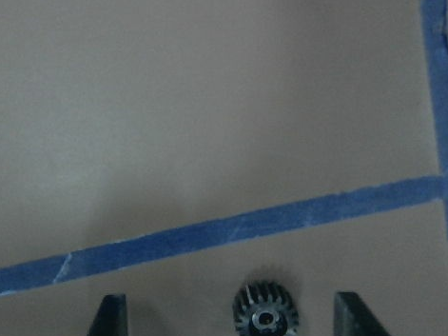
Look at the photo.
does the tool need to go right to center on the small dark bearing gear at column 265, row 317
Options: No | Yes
Yes
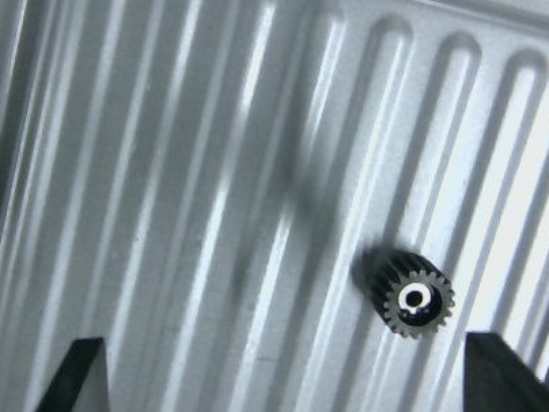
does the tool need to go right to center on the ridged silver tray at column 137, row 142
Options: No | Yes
No
